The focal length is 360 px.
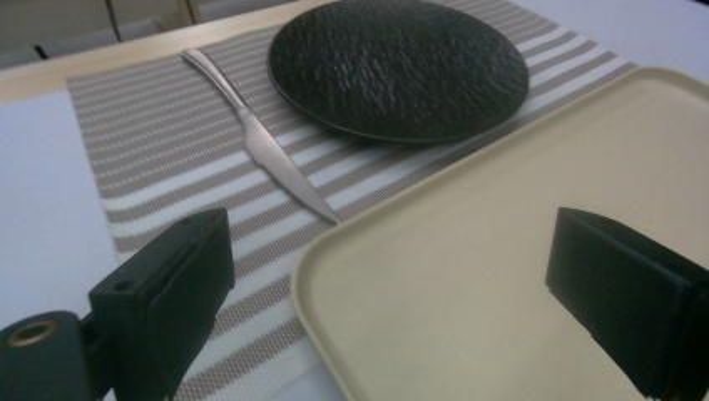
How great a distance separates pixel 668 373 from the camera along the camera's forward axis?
0.063 m

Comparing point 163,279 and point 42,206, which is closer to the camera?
point 163,279

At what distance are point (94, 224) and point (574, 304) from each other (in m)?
0.238

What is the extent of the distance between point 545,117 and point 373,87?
0.131 m

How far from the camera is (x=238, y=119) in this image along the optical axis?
10.70 inches

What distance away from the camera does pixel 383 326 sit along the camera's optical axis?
17.9cm

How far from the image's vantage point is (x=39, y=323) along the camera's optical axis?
59 millimetres

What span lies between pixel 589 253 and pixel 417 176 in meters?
0.166

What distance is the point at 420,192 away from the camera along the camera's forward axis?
221mm

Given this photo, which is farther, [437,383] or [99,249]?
[99,249]

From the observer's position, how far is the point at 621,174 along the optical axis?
24.9cm

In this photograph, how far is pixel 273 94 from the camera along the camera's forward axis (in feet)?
0.958

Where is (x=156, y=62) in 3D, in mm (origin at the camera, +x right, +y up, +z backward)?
(-172, 120, -313)

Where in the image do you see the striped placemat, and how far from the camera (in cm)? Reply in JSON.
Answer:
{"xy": [168, 132], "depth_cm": 25.9}

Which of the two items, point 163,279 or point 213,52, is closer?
point 163,279

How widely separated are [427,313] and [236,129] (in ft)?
0.601

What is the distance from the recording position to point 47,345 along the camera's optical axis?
55mm

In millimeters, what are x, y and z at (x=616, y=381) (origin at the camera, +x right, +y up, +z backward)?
(123, -85, -169)
